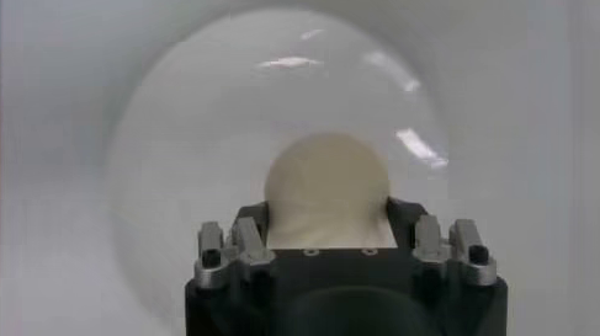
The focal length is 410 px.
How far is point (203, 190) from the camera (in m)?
0.358
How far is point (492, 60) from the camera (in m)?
0.446
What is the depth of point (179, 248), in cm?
35.0
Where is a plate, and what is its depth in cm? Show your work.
Pixel: (162, 155)
Opposite edges: (113, 215), (418, 79)
Size in pixels = √((418 − 113)² + (215 − 79)²) = 334 px
Real size ≈ 29.4 cm
Distance = focal length × real size ÷ size in pixels = 410 × 29.4 ÷ 334 = 36.1 cm
